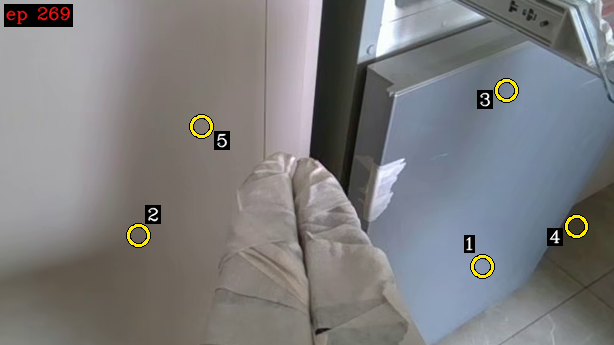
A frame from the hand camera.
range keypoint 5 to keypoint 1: 719 mm
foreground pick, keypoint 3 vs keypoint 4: Keypoint 3
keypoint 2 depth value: 549 mm
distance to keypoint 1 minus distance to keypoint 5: 532 mm
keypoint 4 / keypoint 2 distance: 1311 mm
